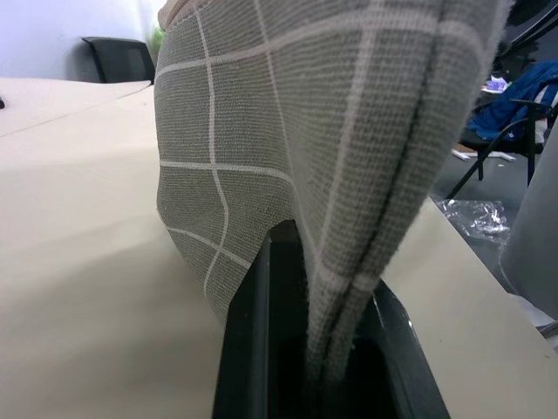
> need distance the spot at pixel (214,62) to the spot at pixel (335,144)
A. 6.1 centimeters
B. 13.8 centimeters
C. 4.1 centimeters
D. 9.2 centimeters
A.
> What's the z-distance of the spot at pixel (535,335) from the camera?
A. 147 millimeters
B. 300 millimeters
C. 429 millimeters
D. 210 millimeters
A.
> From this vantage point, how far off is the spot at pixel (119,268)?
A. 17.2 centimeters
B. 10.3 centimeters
A.
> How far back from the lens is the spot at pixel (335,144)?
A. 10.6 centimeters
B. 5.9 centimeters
B.
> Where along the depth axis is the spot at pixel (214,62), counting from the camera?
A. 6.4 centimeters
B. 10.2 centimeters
B.
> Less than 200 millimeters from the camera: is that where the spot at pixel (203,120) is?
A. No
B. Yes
B.
